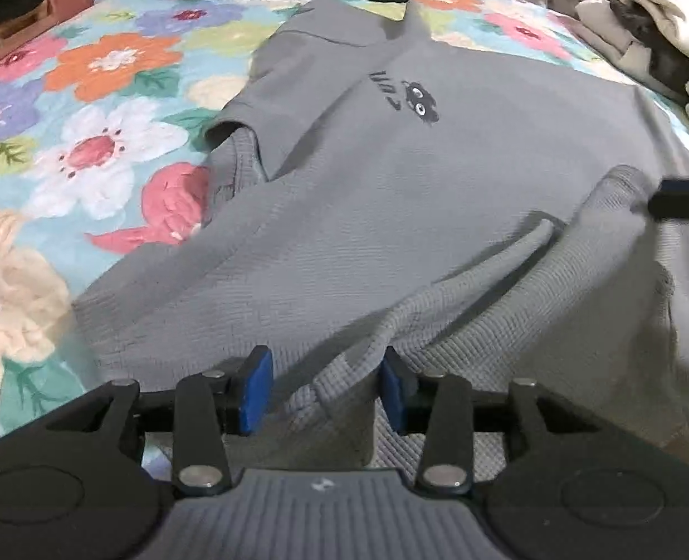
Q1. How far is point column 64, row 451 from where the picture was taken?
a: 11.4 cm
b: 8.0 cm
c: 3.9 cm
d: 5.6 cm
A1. d

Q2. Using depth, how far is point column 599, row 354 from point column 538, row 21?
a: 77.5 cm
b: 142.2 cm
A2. a

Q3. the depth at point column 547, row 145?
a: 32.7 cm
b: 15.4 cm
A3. a

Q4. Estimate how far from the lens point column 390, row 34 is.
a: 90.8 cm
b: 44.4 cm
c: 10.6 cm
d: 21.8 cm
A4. b

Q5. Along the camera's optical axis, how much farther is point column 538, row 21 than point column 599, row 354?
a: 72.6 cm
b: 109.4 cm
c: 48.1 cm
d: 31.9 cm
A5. c

